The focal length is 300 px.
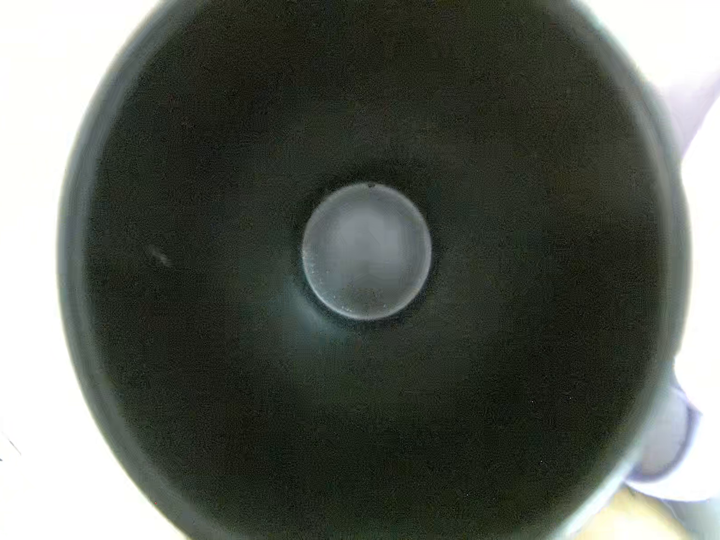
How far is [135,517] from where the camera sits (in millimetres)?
194

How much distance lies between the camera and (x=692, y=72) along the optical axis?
0.123 meters

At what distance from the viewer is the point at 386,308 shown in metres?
0.133

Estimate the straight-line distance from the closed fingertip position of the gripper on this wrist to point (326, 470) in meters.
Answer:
0.031

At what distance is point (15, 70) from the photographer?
147 mm

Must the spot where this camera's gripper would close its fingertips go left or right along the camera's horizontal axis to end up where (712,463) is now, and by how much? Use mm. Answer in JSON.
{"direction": "right", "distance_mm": 89}

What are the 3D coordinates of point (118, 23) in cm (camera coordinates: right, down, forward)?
(-11.2, -10.7, 13.9)

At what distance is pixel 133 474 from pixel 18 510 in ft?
0.874

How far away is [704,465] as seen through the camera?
78 mm

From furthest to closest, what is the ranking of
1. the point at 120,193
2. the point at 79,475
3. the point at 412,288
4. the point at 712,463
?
1. the point at 79,475
2. the point at 412,288
3. the point at 712,463
4. the point at 120,193

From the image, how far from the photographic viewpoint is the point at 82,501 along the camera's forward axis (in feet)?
0.639

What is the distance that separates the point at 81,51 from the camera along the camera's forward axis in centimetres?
14.3

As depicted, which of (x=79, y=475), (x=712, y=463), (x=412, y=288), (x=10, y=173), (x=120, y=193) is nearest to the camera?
(x=120, y=193)

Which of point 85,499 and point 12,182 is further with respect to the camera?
point 85,499

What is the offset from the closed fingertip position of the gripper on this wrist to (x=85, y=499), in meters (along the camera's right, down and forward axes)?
(-0.170, 0.085, 0.099)

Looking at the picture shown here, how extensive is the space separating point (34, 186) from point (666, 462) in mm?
277

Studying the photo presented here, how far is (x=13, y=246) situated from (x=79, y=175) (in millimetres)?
185

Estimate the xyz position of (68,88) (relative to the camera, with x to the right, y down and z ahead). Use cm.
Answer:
(-14.1, -8.2, 14.6)

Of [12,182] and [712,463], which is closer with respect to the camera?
[712,463]

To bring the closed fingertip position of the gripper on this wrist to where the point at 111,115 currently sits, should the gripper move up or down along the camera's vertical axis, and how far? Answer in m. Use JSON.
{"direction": "up", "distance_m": 0.071}

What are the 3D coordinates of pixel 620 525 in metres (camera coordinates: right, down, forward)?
(0.075, 0.068, 0.087)

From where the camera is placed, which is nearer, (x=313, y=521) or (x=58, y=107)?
(x=313, y=521)

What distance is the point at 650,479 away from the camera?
0.085m

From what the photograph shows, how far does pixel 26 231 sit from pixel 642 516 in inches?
11.16

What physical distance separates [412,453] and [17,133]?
22.7cm

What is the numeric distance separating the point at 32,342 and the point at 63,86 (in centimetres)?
13.2

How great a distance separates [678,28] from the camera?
121 millimetres
